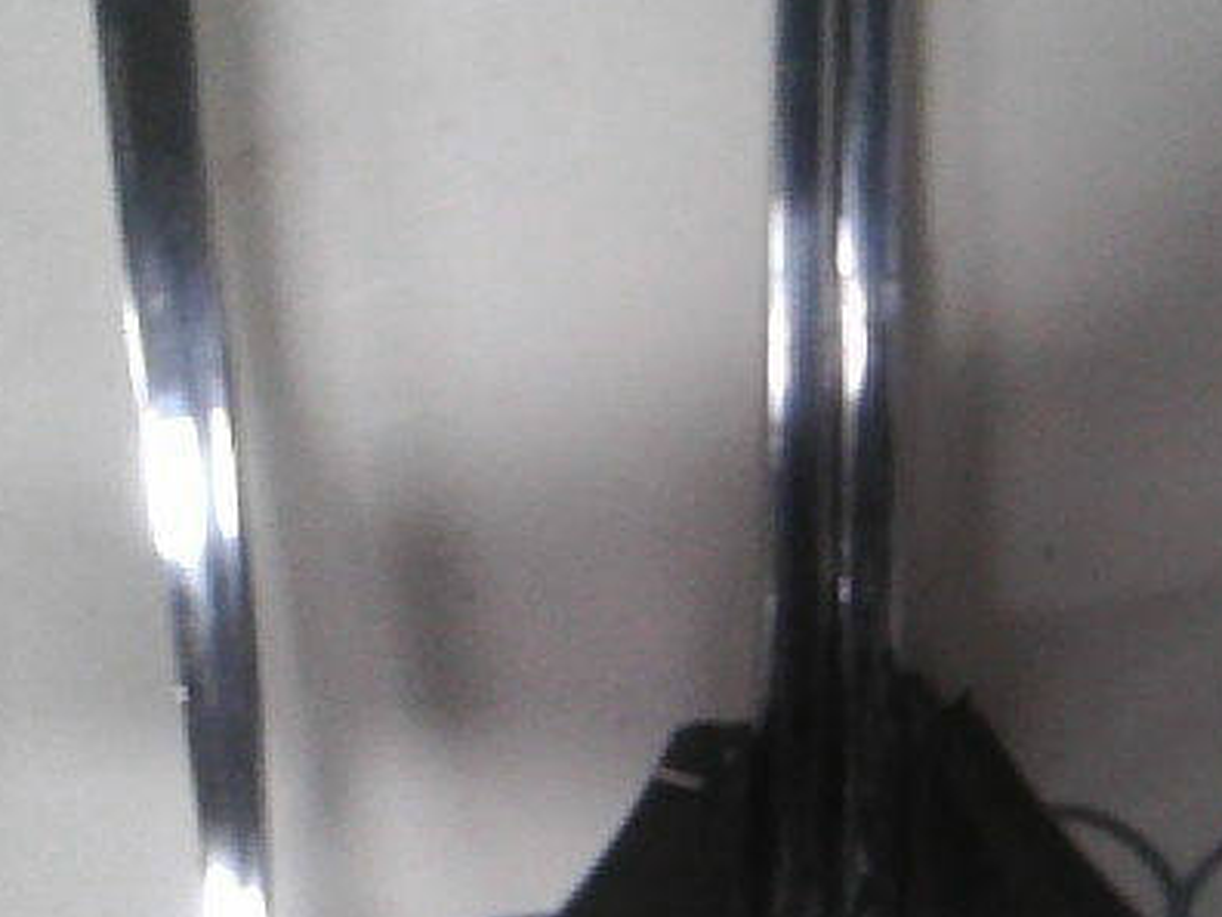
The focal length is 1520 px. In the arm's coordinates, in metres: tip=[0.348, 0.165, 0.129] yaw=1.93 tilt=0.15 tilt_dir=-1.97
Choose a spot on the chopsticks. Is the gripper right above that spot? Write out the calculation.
Chopsticks: pixel (837, 331)
Going straight down, the gripper lands at: (854, 795)
Gap right in the picture: about -0.001 m
Gap up in the picture: about 0.038 m
Picture right, in the arm's axes = (cos(yaw), sin(yaw)) = (cos(1.93), sin(1.93)) = (-0.352, 0.936)
Picture up, in the arm's axes = (-sin(yaw), cos(yaw)) = (-0.936, -0.352)
Move = gap right * picture right + gap up * picture up = -0.001 * (-0.352, 0.936) + 0.038 * (-0.936, -0.352) = (-0.035, -0.014) m
New position = tip + move = (0.348, 0.165) + (-0.035, -0.014) = (0.313, 0.151) m
Length of the move = sqrt((-0.035)^2 + (-0.014)^2) = 0.038 m
Lined up (within 0.02 m)? 0.038 >= 0.02, so no
